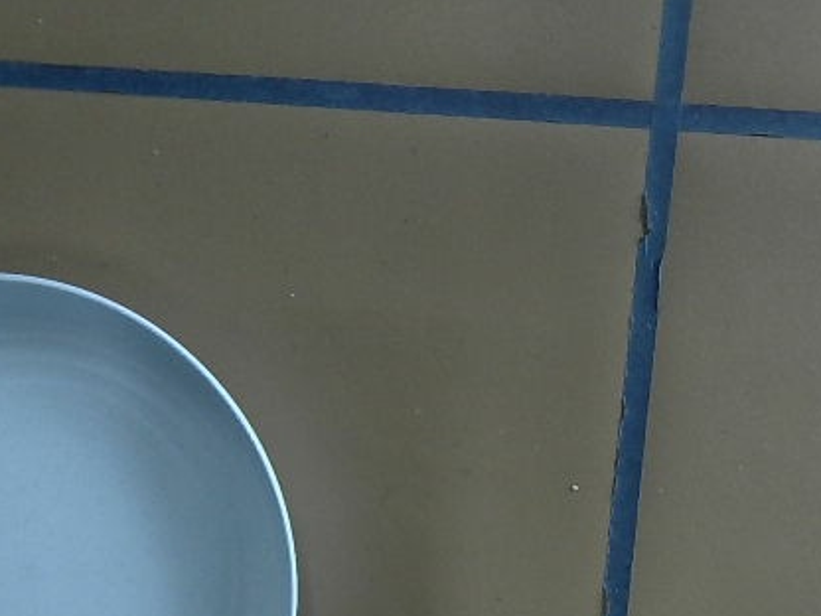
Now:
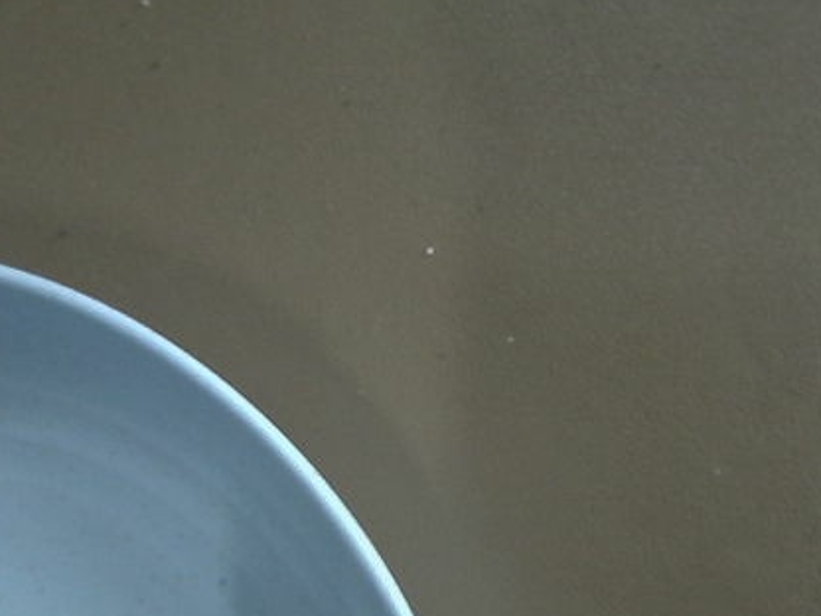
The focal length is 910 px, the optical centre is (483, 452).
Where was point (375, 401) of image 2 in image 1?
[260, 364]
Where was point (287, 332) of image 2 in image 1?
[218, 326]
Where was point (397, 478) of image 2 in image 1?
[269, 402]
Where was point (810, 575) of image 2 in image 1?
[453, 461]
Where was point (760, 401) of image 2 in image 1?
[438, 381]
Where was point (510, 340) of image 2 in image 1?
[327, 341]
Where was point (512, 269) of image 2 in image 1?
[330, 308]
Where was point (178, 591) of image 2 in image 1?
[157, 448]
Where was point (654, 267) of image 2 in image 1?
[395, 314]
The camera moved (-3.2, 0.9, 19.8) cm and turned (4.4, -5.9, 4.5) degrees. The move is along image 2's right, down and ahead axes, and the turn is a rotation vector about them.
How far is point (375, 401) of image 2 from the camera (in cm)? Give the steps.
Same point in image 1: (260, 364)
Lens distortion: small
Without the rotation = (260, 364) rotated by (-4.4, 5.9, -4.5) degrees = (354, 449)
Shift in y = 449 − 401 = 48 px
Pixels from centre = 449 − 452 = -3 px
Depth = (focal length × move down − pixels from centre × move ahead) / shift = (910 × 0.9 − (-3) × 19.8) / 48 = (819 − (-59.4)) / 48 = 878.4 / 48 = 18.3 cm
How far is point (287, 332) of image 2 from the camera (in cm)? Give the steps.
Same point in image 1: (218, 326)
Lens distortion: small
Without the rotation = (218, 326) rotated by (-4.4, 5.9, -4.5) degrees = (312, 416)
Shift in y = 416 − 332 = 84 px
Pixels from centre = 416 − 452 = -36 px
Depth = (focal length × move down − pixels from centre × move ahead) / shift = (910 × 0.9 − (-36) × 19.8) / 84 = (819 − (-712.8)) / 84 = 1531.8 / 84 = 18.2 cm
